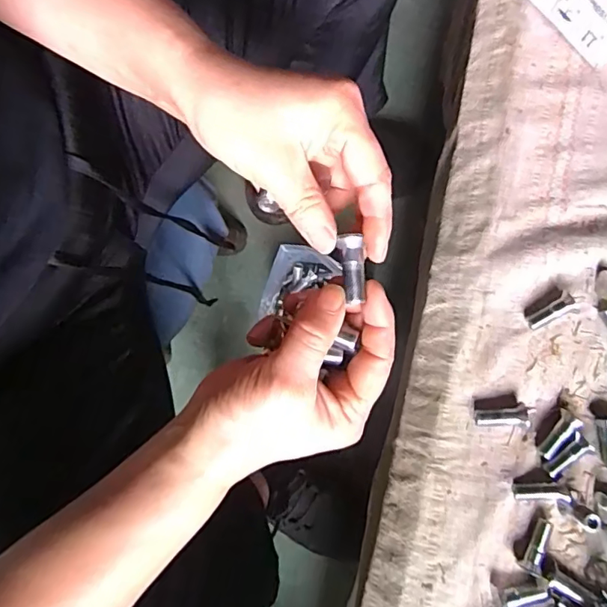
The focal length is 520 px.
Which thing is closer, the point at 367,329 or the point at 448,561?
the point at 367,329

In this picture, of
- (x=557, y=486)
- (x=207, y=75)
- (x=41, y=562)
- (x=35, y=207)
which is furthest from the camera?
(x=557, y=486)

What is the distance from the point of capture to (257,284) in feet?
2.334

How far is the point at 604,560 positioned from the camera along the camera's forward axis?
0.355 m

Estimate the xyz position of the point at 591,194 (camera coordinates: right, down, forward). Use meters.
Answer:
(0.216, -0.082, 0.366)

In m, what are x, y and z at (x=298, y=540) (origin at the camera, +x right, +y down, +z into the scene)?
(-0.004, 0.280, 0.642)

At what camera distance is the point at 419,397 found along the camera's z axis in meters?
0.388

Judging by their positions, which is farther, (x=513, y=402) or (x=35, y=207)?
(x=513, y=402)

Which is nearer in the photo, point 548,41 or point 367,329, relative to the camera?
point 367,329

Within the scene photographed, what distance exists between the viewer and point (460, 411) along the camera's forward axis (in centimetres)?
36.8

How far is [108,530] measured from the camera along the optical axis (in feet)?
0.823

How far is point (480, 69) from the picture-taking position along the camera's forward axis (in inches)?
15.25

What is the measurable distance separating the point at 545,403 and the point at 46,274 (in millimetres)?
352

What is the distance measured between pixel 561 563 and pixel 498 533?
0.047 metres

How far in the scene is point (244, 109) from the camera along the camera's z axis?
226mm

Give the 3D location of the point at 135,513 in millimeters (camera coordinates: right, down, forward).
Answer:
(-75, 95, 252)

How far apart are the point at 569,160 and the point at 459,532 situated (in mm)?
284

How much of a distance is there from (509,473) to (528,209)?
0.191m

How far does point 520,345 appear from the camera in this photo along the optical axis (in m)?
0.367

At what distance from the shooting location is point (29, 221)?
0.308 m

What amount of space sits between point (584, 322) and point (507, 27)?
9.31 inches

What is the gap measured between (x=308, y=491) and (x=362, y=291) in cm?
42.8

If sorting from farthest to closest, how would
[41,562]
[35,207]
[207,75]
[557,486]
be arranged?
1. [557,486]
2. [35,207]
3. [41,562]
4. [207,75]
